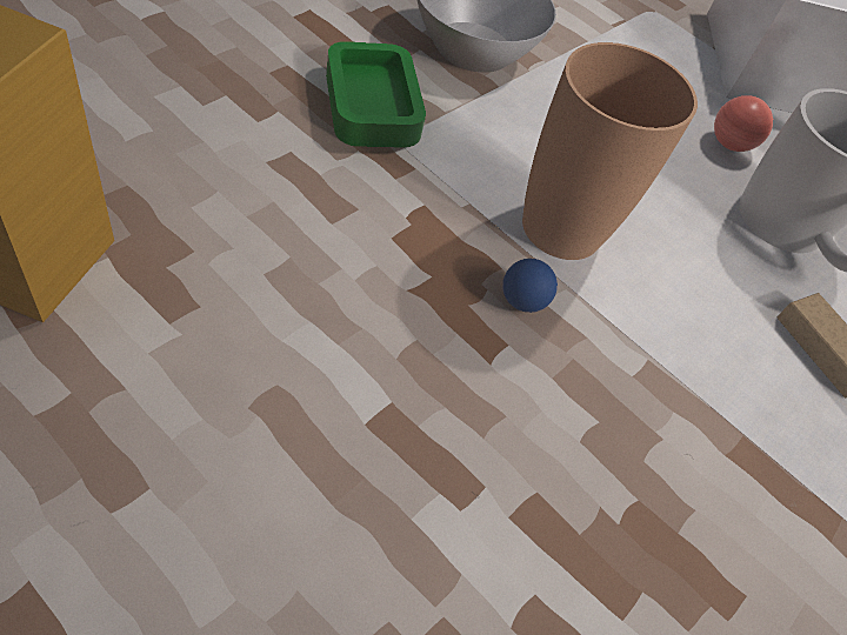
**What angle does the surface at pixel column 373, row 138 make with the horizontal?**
90 degrees.

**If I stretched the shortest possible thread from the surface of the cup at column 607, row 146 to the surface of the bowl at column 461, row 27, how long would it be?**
10 cm.

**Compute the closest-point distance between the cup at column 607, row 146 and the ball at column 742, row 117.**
13 cm.

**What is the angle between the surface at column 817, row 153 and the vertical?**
0 degrees.

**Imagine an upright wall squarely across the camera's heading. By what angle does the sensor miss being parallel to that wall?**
53 degrees.

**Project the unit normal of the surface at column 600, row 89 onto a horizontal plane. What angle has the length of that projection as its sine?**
89 degrees.

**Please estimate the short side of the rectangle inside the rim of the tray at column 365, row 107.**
4 cm.

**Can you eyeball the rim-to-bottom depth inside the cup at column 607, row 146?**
11 cm.

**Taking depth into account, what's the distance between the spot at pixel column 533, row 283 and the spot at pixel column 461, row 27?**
28 cm.

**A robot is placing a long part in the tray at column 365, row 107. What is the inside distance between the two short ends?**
7 cm.

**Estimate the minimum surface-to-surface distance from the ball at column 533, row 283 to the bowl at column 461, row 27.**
18 cm.

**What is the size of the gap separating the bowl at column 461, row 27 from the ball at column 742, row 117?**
14 cm.

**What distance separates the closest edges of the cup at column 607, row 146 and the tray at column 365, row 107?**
8 cm.

